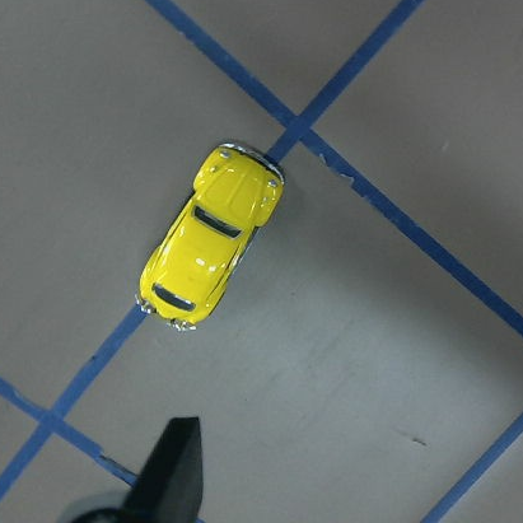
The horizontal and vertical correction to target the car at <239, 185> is 61 mm left and 59 mm up.
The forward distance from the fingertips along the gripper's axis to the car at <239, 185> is 159 mm.
